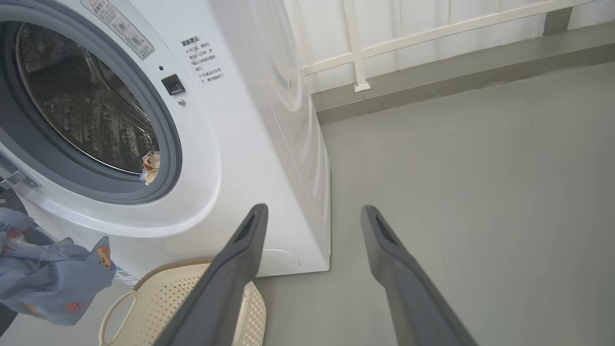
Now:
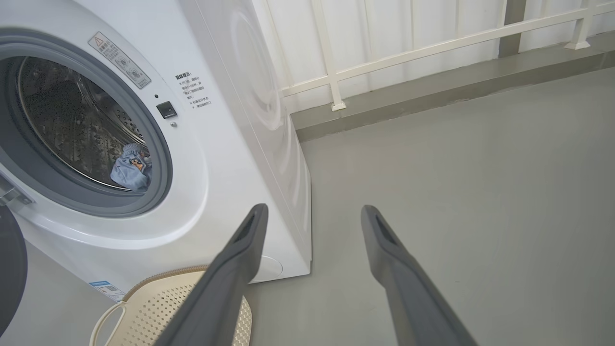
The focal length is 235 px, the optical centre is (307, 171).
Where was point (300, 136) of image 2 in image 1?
[321, 119]
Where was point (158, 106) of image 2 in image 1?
[164, 81]
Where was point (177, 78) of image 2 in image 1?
[183, 44]
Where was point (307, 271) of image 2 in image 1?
[326, 267]
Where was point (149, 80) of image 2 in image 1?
[152, 49]
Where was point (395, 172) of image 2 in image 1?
[424, 161]
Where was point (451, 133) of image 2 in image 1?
[489, 119]
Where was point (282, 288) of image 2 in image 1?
[299, 283]
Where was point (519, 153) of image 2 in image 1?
[570, 144]
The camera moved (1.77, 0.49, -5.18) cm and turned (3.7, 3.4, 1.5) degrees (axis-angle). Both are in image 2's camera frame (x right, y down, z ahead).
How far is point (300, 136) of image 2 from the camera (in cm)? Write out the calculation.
Match in image 1: (321, 119)
Lens distortion: small
With the camera's turn undone = (321, 119) rotated by (-3.7, -3.4, -1.5) degrees = (306, 135)
Disparity in x = 306 − 300 = 6 px, too small to triangulate
Depth by eye ≈ 104.0 cm
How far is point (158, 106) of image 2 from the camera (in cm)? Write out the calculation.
Match in image 1: (164, 81)
Lens distortion: small
With the camera's turn undone = (164, 81) rotated by (-3.7, -3.4, -1.5) degrees = (145, 99)
Disparity in x = 145 − 158 = -13 px
Pixels from centre = 145 − 307 = -162 px
Depth = (focal length × move right − pixels from centre × move ahead) / disparity = (235 × 1.77 − (-162) × (-5.18)) / (-13) = (415.95 − 839.16) / (-13) = -423.21 / (-13) = 32.6 cm
